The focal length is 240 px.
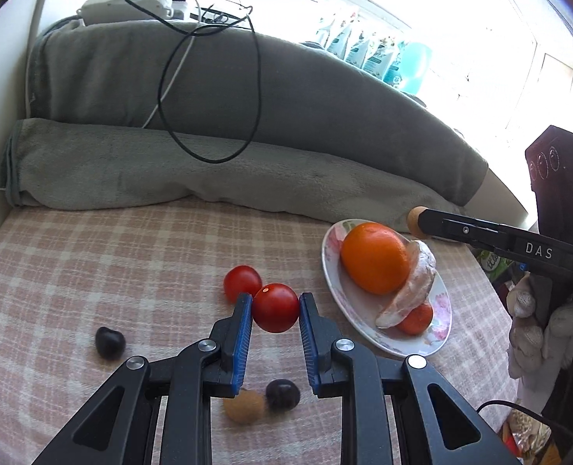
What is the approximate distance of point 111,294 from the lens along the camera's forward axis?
151mm

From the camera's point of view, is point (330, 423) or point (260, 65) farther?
point (260, 65)

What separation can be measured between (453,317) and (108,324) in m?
0.41

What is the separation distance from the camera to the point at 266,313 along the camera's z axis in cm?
10.7

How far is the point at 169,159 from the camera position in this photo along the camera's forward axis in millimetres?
218

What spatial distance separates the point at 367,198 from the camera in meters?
0.33

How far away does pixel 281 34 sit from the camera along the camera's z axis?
52.8 cm

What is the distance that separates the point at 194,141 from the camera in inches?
8.99

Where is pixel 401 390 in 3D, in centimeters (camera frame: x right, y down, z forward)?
(4.1, 5.4, 6.2)

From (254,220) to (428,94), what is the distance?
1396 millimetres

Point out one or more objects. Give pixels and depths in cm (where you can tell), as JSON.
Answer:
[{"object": "grey rolled blanket", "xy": [203, 174], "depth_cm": 23.2}, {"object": "brown round fruit", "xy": [244, 406], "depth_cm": 11.5}, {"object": "plate", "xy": [442, 310], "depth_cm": 22.8}, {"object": "black cable", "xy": [211, 97]}, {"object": "red tomato", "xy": [275, 308], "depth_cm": 10.8}]

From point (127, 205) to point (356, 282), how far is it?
10.11 inches

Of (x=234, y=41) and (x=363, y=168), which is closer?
(x=234, y=41)

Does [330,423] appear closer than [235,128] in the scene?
Yes

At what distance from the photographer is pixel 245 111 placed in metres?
0.25

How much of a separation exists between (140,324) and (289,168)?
0.709ft

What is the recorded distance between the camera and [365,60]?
0.56m

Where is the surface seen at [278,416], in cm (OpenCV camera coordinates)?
(-0.4, 12.8, 13.1)
